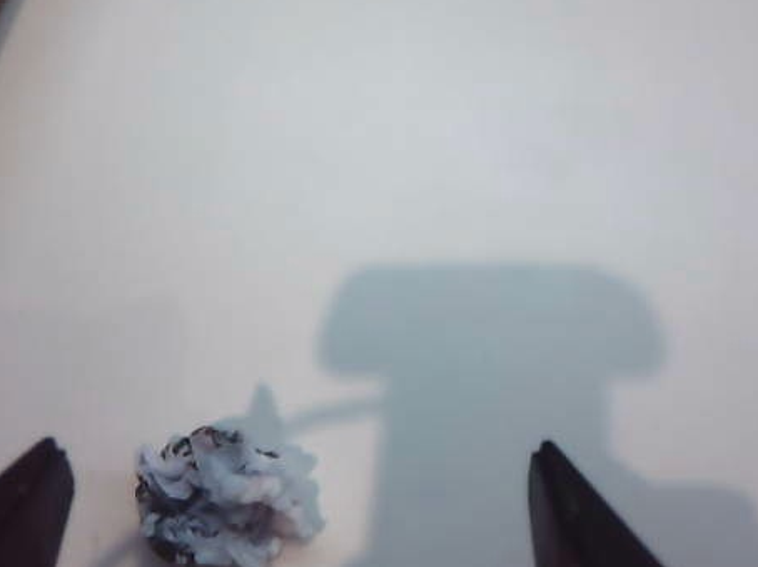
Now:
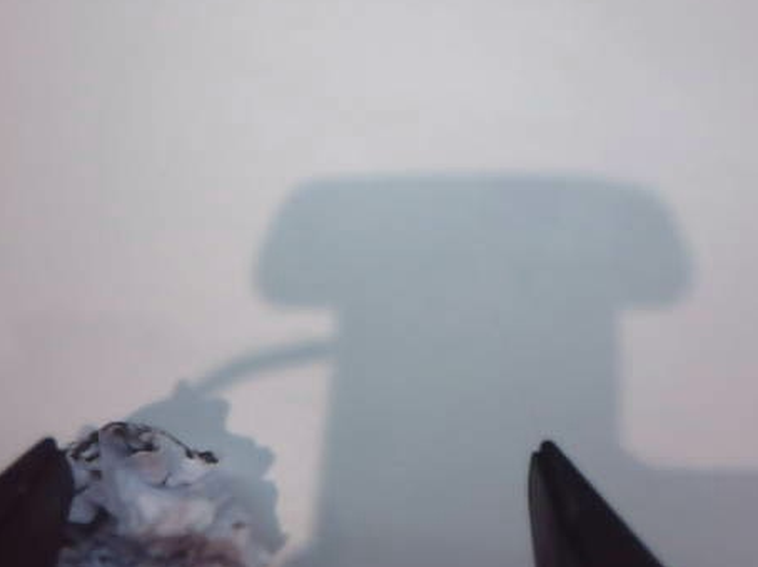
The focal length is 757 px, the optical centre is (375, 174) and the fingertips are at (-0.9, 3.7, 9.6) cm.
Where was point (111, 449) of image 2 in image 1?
[201, 446]
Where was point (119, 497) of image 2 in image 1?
[212, 477]
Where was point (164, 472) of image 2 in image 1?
[243, 461]
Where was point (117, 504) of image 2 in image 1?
[211, 482]
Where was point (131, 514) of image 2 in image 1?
[221, 488]
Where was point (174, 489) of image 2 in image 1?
[249, 474]
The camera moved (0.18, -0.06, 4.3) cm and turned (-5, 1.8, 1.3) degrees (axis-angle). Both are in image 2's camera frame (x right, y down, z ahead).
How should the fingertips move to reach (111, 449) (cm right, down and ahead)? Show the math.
In image 1: (201, 446)
Lens distortion: small
Without the rotation = (201, 446) rotated by (5, -1.8, -1.3) degrees = (186, 379)
Parallax in x = 186 - 111 = 75 px
Pixels from centre = 186 - 375 = -189 px
Depth = (focal length × move right - pixels from centre × move ahead) / parallax = (757 × 0.18 - (-189) × 4.3) / 75 = (136.26 - (-812.7)) / 75 = 948.96 / 75 = 12.7 cm
Right of the camera = (x - centre x) × depth / focal length = (111 - 375) × 12.7 / 757 = -4.4 cm
Down from the camera = (y - centre y) × depth / focal length = (449 - 174) × 12.7 / 757 = 4.6 cm
Offset = (right, down, depth) - fingertips = (-4.4, 4.6, 12.7) - (-0.9, 3.7, 9.6) = (-3.5, 0.9, 3.1) cm
Would the fingertips close on that exact spot? no
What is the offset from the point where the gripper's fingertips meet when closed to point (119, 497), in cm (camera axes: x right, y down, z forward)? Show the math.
In image 1: (212, 477)
Lens distortion: small
Without the rotation = (212, 477) rotated by (5, -1.8, -1.3) degrees = (198, 408)
Parallax in y = 408 - 497 = -89 px
Pixels from centre = 408 - 174 = 234 px
Depth = (focal length × move down - pixels from centre × move ahead) / parallax = (757 × (-0.06) - 234 × 4.3) / (-89) = (-45.42 - 1006.2) / (-89) = -1051.62 / (-89) = 11.8 cm
Right of the camera = (x - centre x) × depth / focal length = (119 - 375) × 11.8 / 757 = -4.0 cm
Down from the camera = (y - centre y) × depth / focal length = (497 - 174) × 11.8 / 757 = 5.0 cm
Offset = (right, down, depth) - fingertips = (-4.0, 5.0, 11.8) - (-0.9, 3.7, 9.6) = (-3.1, 1.3, 2.2) cm
Would the fingertips close on that exact spot? no
